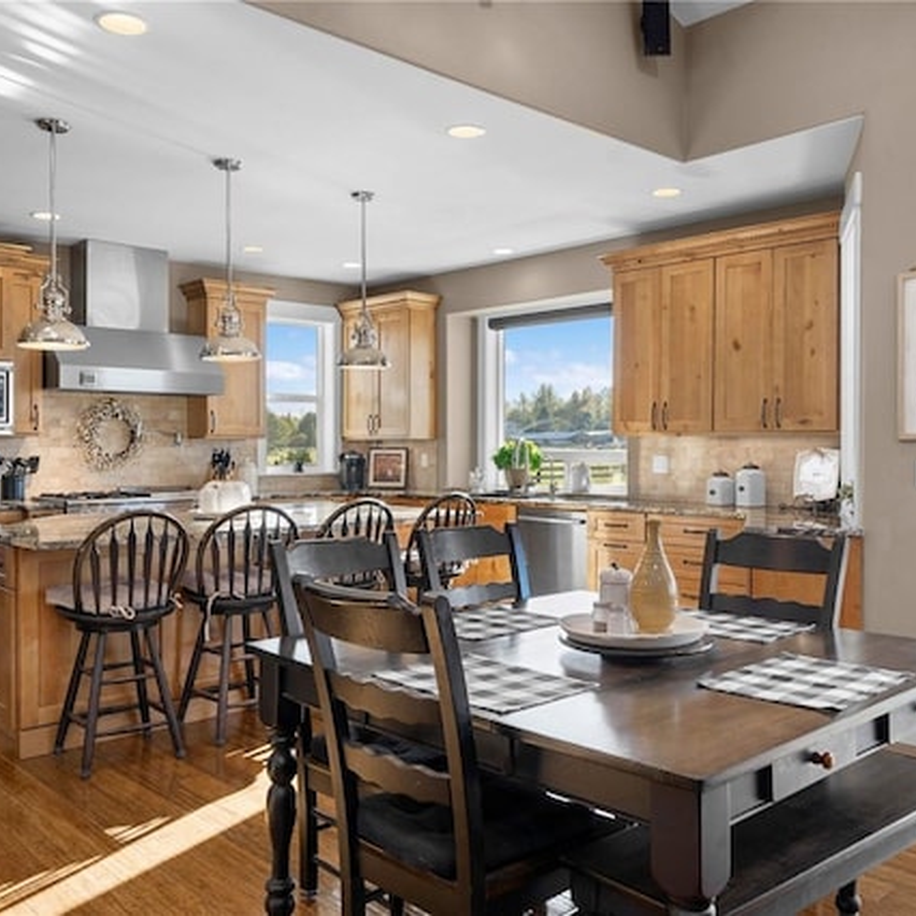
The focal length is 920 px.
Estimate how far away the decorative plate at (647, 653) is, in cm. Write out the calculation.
Edges: (566, 645), (713, 645)
Actual span ≈ 33.0 cm
Apparent span = 713 − 566 = 147 px
Distance = focal length × actual span ÷ apparent span = 920 × 33.0 ÷ 147 = 206.5 cm
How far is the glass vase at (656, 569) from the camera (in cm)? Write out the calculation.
Edges: (653, 517), (653, 634)
Actual span ≈ 27.0 cm
Apparent span = 634 − 517 = 117 px
Distance = focal length × actual span ÷ apparent span = 920 × 27.0 ÷ 117 = 212.3 cm
